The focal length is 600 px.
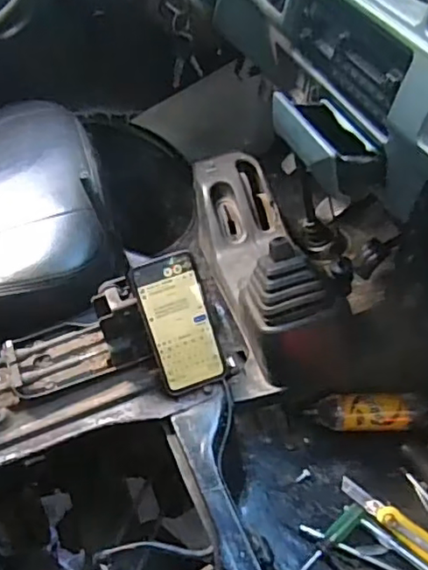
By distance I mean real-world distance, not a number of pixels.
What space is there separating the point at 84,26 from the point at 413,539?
971mm

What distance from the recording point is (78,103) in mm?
1138

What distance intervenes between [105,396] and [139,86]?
0.68 m

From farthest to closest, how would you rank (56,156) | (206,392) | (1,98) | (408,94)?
(1,98) → (56,156) → (206,392) → (408,94)

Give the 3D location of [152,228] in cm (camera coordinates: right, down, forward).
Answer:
(-12.3, -11.0, 119.4)

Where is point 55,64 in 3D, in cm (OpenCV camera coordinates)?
(-28.5, -39.3, 108.4)

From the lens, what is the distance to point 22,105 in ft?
3.31

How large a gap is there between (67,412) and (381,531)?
44.5 cm

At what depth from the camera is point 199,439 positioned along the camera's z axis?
0.68 m

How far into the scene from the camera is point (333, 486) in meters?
0.85

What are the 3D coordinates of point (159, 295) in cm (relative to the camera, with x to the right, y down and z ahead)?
(-6.4, 1.3, 69.4)

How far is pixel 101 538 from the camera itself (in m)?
0.97

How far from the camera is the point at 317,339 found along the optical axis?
2.943 feet

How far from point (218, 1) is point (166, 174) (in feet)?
1.66

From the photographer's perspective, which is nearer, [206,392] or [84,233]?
[206,392]

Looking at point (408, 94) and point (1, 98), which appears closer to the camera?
point (408, 94)

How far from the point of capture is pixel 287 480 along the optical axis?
0.86 metres

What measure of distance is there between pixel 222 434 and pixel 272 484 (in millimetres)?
203

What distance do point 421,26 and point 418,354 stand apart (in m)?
0.51

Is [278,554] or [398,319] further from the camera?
[398,319]

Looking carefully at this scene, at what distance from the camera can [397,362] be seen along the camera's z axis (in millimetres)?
904

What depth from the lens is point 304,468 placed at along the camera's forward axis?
2.851 feet

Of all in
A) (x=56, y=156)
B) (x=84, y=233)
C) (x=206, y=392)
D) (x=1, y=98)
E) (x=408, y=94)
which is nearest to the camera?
(x=408, y=94)
